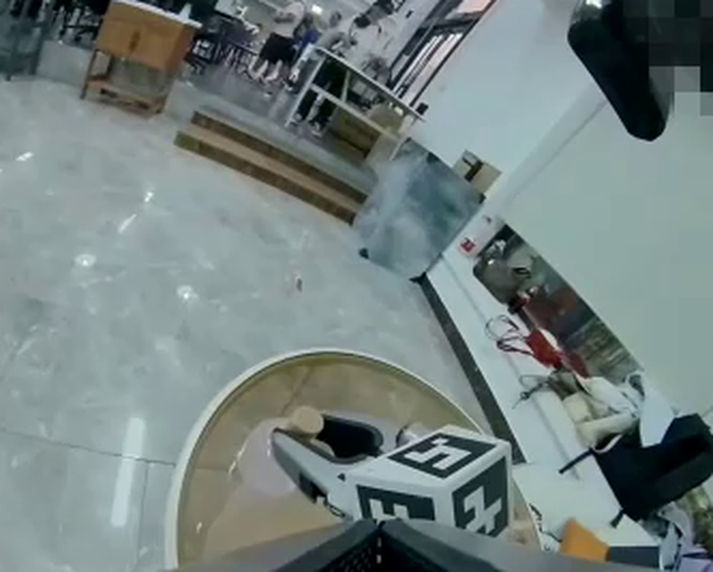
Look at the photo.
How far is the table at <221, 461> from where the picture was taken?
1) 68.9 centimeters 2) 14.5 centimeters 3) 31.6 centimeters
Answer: 3
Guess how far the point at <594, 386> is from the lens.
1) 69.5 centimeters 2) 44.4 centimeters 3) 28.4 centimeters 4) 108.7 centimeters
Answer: 4
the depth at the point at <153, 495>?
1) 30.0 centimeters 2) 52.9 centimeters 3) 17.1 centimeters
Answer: 2
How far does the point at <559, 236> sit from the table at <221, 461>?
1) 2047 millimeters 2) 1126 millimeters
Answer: 1
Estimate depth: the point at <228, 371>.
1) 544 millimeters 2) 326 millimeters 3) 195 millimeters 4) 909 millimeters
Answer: 4
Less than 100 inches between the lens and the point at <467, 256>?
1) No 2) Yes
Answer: 2
